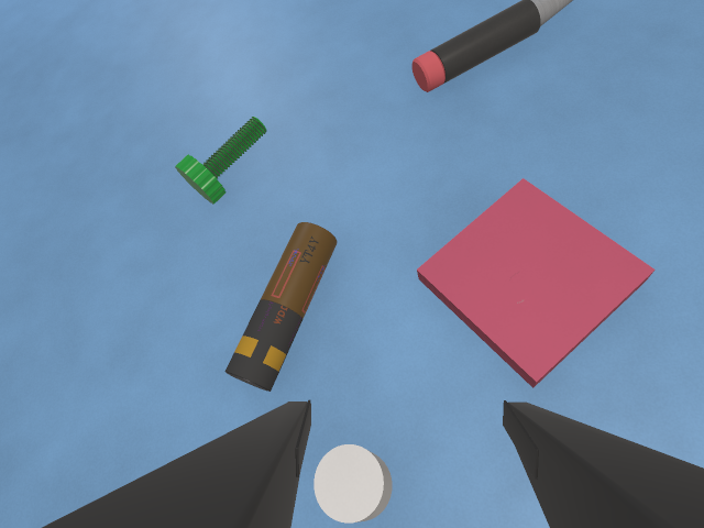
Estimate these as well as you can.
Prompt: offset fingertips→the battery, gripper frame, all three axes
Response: 4.1 centimetres to the left, 1.2 centimetres up and 5.9 centimetres forward

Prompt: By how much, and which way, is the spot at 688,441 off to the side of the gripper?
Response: 8.8 centimetres to the right

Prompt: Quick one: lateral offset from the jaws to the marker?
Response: 4.4 centimetres to the right

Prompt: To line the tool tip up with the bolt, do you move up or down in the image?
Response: up

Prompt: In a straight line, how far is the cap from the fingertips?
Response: 4.0 centimetres

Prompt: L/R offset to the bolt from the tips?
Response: 7.8 centimetres to the left

